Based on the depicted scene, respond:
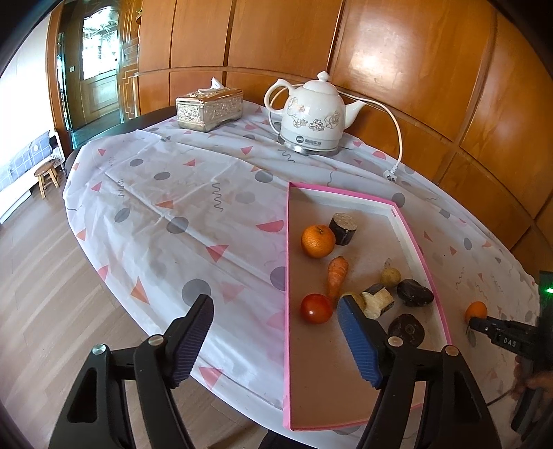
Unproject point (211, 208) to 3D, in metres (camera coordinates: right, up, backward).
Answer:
(-0.090, 0.046, -0.290)

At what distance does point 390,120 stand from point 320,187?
35.1 centimetres

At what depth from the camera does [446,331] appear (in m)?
0.167

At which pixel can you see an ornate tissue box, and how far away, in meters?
(209, 108), 0.448 meters

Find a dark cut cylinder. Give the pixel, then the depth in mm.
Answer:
(343, 224), 258 mm

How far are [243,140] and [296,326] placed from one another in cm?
41.3

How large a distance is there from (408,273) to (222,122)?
22.44 inches

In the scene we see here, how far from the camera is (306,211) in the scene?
0.306m

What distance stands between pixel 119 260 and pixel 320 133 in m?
0.441

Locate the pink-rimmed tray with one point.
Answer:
(286, 263)

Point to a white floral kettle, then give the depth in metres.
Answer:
[313, 115], 0.389 metres

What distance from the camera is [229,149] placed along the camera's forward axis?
0.422m

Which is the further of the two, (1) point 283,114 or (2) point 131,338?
(2) point 131,338

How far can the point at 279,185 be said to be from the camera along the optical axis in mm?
348

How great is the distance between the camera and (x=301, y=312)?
19.0 centimetres

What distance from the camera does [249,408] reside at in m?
0.152

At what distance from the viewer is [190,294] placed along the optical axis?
0.200 meters

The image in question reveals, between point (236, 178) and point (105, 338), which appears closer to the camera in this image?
point (236, 178)

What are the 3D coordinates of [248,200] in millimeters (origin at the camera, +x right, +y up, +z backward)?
(-40, 61, -313)

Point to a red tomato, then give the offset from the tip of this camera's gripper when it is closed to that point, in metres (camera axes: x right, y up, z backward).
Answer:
(316, 307), offset (0.038, -0.026, -0.053)

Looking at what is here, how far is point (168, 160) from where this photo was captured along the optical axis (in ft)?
1.225

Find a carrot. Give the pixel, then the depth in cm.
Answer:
[337, 276], 21.7 cm
